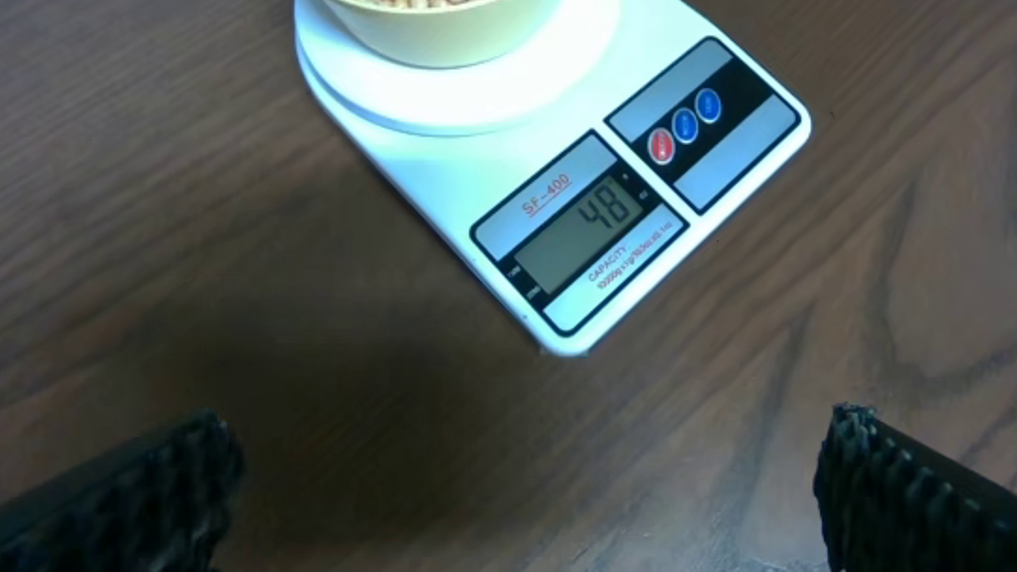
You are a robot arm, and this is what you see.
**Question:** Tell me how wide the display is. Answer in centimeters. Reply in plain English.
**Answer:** Approximately 2.0 cm.

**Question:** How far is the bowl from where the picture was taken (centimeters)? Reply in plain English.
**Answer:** Estimated at 21.3 cm.

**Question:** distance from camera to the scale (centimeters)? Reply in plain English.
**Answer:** Roughly 24.3 cm from the viewpoint.

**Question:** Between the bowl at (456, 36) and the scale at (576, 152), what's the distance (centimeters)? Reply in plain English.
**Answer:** Best guess: 6.5 cm.

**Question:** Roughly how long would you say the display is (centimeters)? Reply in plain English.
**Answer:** Somewhere around 5.0 cm.

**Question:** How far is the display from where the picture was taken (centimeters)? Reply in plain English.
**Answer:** It's about 23.5 cm away.

